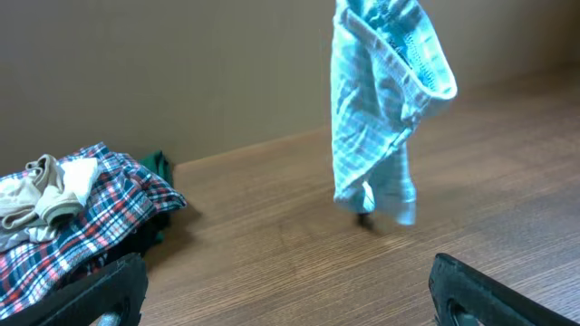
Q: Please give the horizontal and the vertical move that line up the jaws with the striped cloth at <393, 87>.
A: Slide 7.6 cm to the right and 2.8 cm up.
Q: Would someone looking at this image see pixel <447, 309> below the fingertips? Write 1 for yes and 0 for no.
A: 1.
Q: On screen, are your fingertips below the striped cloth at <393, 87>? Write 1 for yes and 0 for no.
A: 1.
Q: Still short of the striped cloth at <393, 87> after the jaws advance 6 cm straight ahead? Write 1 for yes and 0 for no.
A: 1
